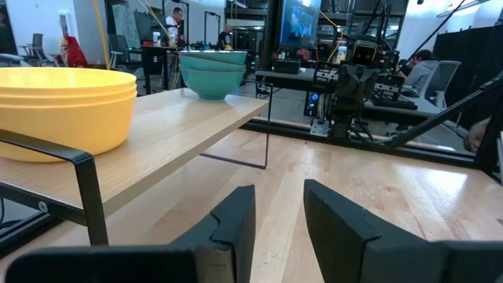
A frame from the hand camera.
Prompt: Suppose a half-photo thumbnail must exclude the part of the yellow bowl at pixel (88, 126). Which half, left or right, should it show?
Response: right

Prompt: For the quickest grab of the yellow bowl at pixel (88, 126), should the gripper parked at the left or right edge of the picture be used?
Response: left

